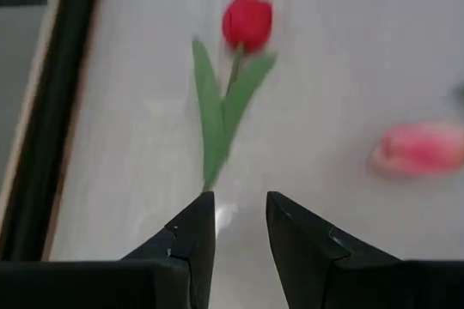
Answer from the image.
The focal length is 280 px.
Input: To make more packing room between the gripper and the pink tulip near (424,148), which direction should the pink tulip near (424,148) be pushed, as seen from the camera, right or left?
Output: right
Input: After a left-right flip of the image, is the pink tulip near (424,148) to the right or left of the red tulip near (247,18)?
Output: left
Input: If a horizontal line swept down the image from its top edge, which would it touch first, the pink tulip near (424,148) or the red tulip near (247,18)?
Output: the red tulip
